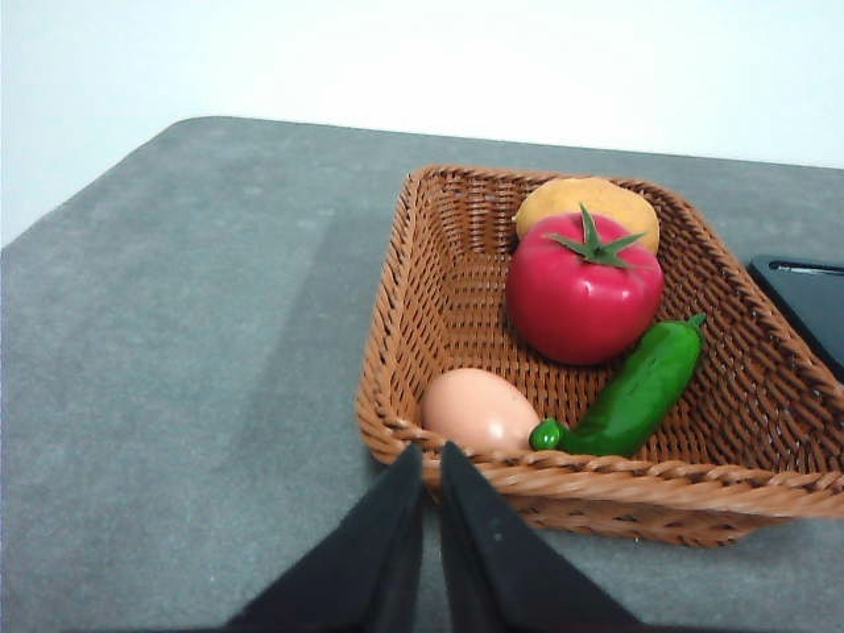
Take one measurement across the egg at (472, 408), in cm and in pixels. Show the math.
Actual size ≈ 4.8 cm
Endpoints: (429, 385), (528, 438)
Size in pixels = √((528 − 429)² + (438 − 385)²) = 112 px
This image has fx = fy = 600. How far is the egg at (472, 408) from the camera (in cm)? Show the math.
Distance from the camera = focal length × actual size ÷ size in pixels = 600 × 4.8 ÷ 112 = 25.7 cm
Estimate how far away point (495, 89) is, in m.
0.690
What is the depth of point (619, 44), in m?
0.663
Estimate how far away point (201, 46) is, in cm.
66.2
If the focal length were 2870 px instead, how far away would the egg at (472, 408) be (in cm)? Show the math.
Distance from the camera = focal length × actual size ÷ size in pixels = 2870 × 4.8 ÷ 112 = 123.0 cm
